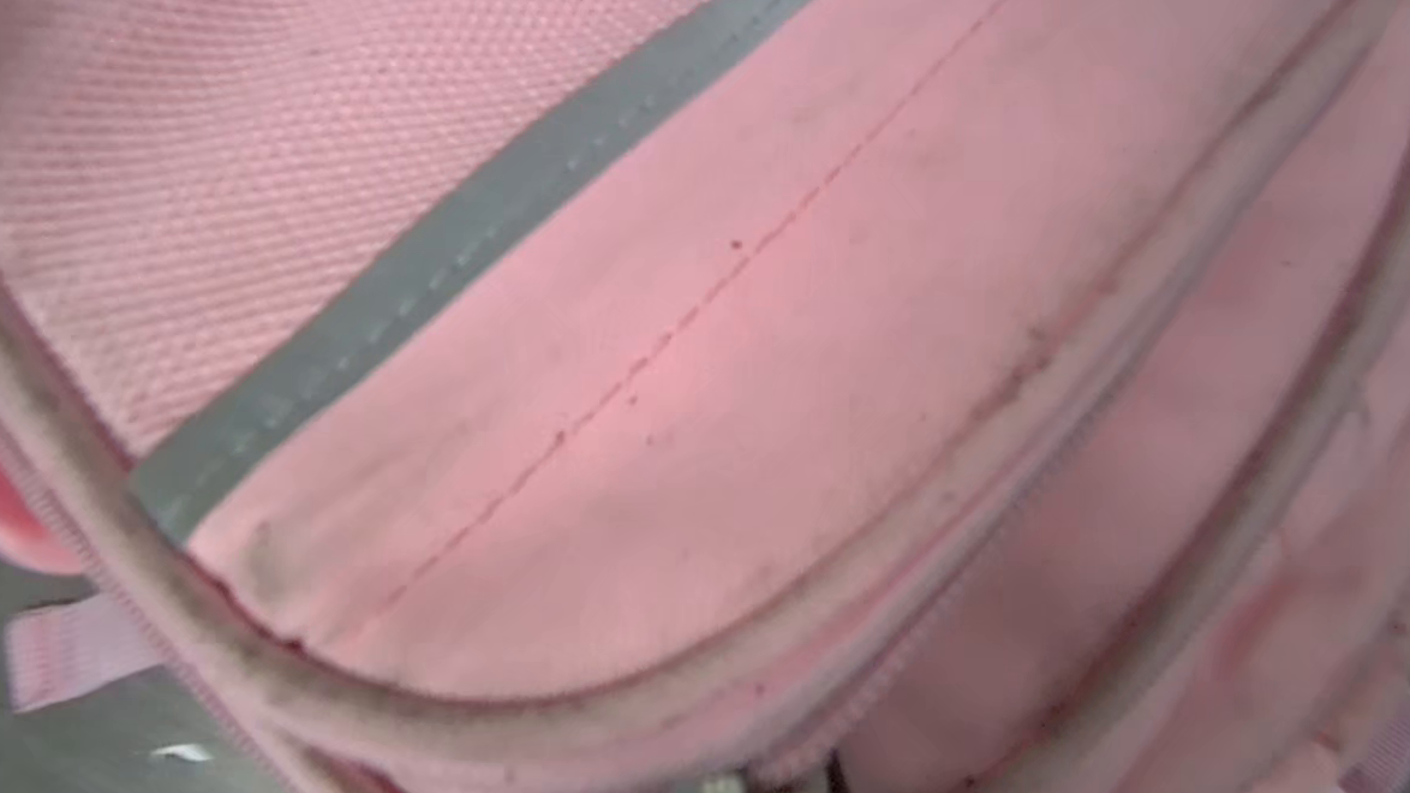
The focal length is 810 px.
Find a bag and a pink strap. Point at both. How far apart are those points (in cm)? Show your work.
Bag: at (686, 279), depth ≈ 8.7 cm
Pink strap: at (70, 644), depth ≈ 24.6 cm
Difference across the image ≈ 22.8 cm
Depth difference = 24.6 − 8.7 = 15.9 cm
Total distance = √(difference across the image² + depth difference²) = √(22.8² + 15.9²) = 27.8 cm
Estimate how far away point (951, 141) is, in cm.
9.5
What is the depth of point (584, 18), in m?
0.102
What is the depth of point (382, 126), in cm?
9.5
